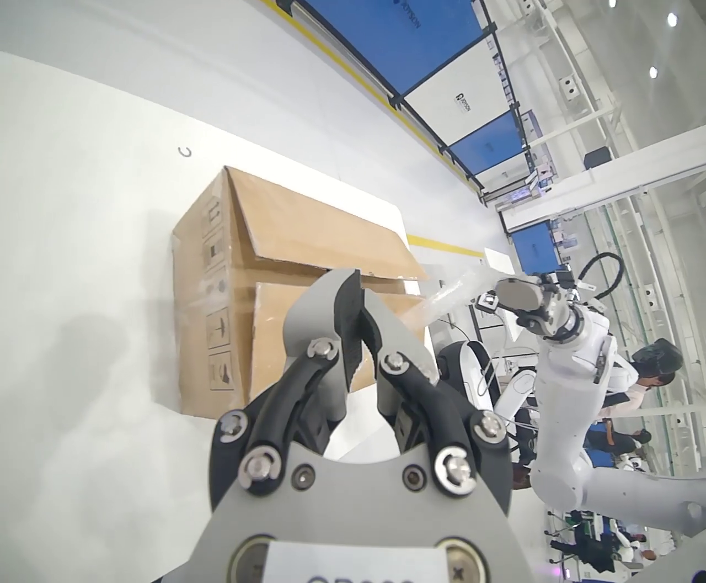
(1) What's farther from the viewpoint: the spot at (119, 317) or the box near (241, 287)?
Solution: the spot at (119, 317)
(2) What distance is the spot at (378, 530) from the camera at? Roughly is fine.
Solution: 5 centimeters
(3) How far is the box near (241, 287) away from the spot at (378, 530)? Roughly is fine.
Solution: 22 centimeters
